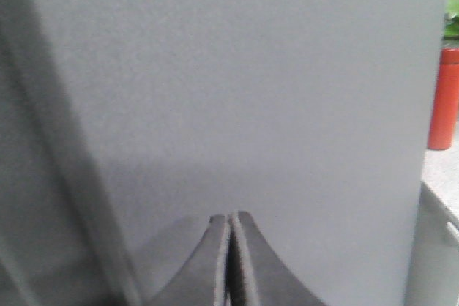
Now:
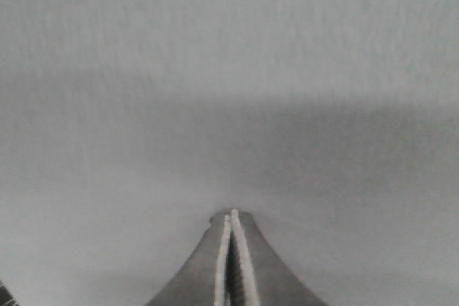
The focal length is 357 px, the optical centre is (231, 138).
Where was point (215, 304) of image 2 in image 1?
on the gripper
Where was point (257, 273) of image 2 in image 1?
on the gripper
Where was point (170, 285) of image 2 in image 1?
on the gripper
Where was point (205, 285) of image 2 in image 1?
on the gripper
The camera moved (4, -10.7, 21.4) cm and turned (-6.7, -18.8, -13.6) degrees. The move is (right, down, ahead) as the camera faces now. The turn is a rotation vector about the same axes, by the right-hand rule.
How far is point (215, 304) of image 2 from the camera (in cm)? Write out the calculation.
Same point in image 1: it moves with the camera, so can't triangulate
Depth by eye ≈ 6.7 cm
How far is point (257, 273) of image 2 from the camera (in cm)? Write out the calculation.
Same point in image 1: it moves with the camera, so can't triangulate
Depth by eye ≈ 7.8 cm
